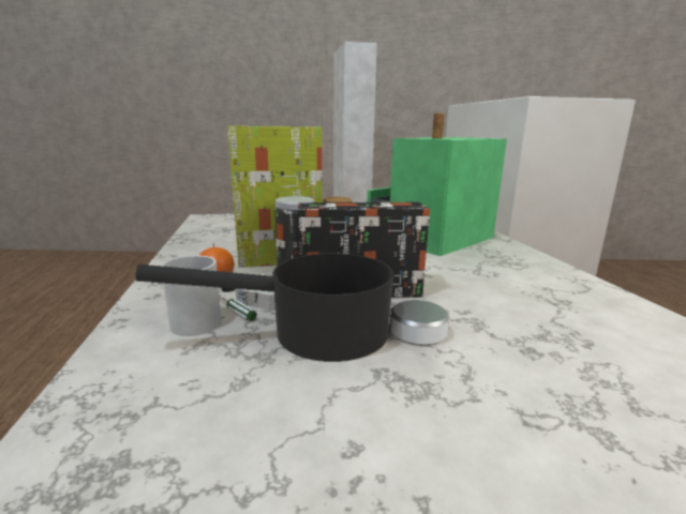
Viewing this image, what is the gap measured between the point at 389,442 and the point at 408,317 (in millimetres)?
205

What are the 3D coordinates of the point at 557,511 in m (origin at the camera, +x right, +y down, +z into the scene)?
(0.172, 0.203, 0.316)

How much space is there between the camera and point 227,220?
127.5 cm

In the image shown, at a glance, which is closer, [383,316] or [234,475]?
[234,475]

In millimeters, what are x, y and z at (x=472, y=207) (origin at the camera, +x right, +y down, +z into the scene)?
(322, -124, 986)

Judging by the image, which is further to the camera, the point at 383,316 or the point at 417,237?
the point at 417,237

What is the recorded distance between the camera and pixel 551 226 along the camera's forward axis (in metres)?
1.62

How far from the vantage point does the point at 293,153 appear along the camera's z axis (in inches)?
31.40

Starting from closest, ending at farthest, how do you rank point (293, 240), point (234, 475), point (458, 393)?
point (234, 475) → point (458, 393) → point (293, 240)

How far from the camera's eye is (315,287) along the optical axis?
2.127ft

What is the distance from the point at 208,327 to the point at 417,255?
358 mm

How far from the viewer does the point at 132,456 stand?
36.2 centimetres

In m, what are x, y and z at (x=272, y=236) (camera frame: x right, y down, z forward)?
(-0.149, -0.044, 0.841)

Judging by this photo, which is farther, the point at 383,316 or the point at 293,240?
the point at 293,240

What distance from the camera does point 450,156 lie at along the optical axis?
870 millimetres

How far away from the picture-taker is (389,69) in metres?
2.69

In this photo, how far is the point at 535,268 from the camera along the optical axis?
86.8 cm

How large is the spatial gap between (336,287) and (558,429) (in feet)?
1.20

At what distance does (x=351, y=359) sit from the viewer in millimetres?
515

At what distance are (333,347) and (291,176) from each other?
0.43 metres

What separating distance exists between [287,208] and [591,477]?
1.942 feet

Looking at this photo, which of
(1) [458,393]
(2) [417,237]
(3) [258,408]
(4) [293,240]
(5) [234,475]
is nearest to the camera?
(5) [234,475]

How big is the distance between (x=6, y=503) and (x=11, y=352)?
72.99 inches
